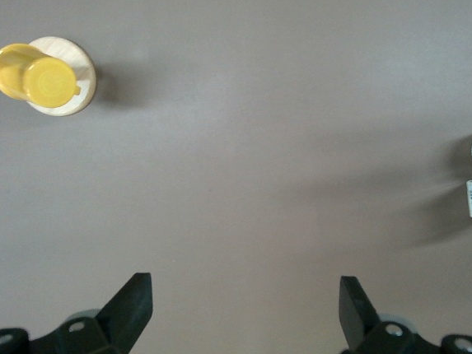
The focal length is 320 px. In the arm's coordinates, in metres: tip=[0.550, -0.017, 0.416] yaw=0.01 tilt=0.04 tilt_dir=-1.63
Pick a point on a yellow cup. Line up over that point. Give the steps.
Yellow cup: pixel (34, 76)
Where the gripper would land: (261, 177)
Gap right in the picture: about -0.277 m
Gap up in the picture: about 0.157 m
Picture right, in the arm's axes = (cos(yaw), sin(yaw)) = (cos(0.01), sin(0.01)) = (1.000, 0.010)
Picture up, in the arm's axes = (-sin(yaw), cos(yaw)) = (-0.010, 1.000)
Move = gap right * picture right + gap up * picture up = -0.277 * (1.000, 0.010) + 0.157 * (-0.010, 1.000) = (-0.279, 0.154) m
New position = tip + move = (0.550, -0.017) + (-0.279, 0.154) = (0.271, 0.137) m
Length of the move = sqrt((-0.279)^2 + 0.154^2) = 0.319 m
Already lined up (within 0.02 m)? 0.319 >= 0.02, so no
